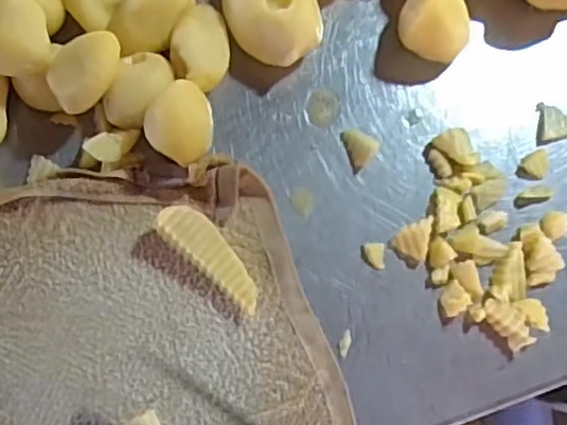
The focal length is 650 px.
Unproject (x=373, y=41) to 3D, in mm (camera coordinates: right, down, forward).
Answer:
(79, -154, 622)

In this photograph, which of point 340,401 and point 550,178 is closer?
point 340,401

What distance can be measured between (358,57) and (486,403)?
31.8 cm

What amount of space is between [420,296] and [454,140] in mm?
137

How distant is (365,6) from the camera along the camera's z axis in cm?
63.1

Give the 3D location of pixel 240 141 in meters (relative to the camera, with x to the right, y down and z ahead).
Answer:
(-0.040, -0.063, 0.585)

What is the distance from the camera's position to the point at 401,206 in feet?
1.940

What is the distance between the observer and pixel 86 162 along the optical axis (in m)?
0.550

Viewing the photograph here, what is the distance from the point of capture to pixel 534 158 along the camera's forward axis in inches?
24.23

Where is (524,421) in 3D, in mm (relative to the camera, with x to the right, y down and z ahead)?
(436, 387, 1270)

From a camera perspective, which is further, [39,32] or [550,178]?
[550,178]

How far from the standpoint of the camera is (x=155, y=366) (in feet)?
1.726

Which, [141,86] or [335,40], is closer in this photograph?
[141,86]

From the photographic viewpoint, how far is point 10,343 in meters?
0.514

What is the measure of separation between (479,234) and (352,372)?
0.159m

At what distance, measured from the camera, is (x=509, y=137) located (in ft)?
2.029

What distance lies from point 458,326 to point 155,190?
0.281 meters

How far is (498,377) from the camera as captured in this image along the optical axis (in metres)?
0.568

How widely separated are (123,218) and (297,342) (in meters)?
0.181

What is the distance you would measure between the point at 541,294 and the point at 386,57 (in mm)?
246

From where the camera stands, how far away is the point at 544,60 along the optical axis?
0.646 m
